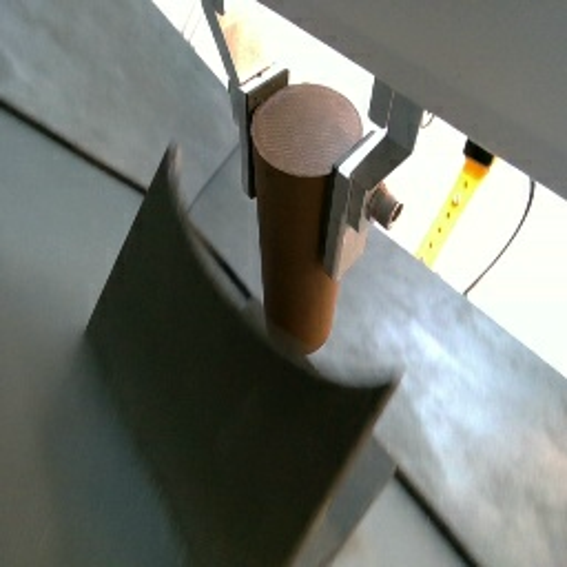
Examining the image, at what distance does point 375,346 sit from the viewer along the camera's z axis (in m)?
0.357

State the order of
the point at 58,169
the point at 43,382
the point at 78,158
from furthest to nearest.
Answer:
the point at 78,158 → the point at 58,169 → the point at 43,382

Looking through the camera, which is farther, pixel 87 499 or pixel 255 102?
pixel 255 102

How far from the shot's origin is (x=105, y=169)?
1.272 ft

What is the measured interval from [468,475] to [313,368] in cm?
25.7

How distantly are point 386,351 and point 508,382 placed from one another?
119 millimetres

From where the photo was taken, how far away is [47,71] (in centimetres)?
33.7

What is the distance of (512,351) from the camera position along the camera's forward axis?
36.1cm

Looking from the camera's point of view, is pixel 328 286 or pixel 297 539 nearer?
pixel 297 539

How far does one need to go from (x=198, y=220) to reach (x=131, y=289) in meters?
0.337

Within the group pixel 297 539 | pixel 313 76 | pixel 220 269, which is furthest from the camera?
pixel 313 76

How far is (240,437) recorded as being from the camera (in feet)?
0.355

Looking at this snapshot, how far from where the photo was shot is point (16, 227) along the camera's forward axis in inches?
7.20

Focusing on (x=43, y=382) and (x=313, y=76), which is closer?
(x=43, y=382)

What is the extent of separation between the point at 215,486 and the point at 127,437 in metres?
0.042

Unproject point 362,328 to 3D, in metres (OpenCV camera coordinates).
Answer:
(0.091, 0.034, 0.370)

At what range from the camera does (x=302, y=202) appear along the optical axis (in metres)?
0.116

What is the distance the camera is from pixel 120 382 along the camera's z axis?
143 mm

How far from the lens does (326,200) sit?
11.6 cm

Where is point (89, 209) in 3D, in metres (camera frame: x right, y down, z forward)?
(-0.150, -0.046, 0.276)

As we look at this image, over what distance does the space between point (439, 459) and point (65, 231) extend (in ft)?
1.029

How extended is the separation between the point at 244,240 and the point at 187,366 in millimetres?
331

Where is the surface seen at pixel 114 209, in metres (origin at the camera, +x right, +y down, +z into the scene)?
(-0.150, -0.053, 0.318)
